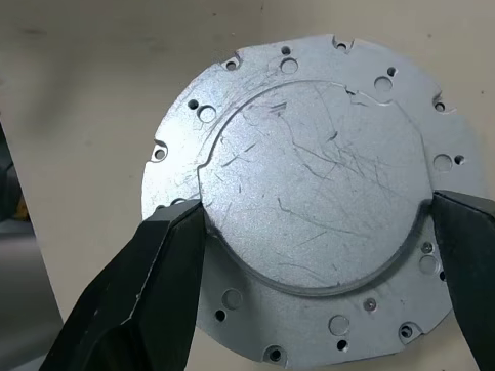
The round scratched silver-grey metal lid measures 7.3 centimeters across.
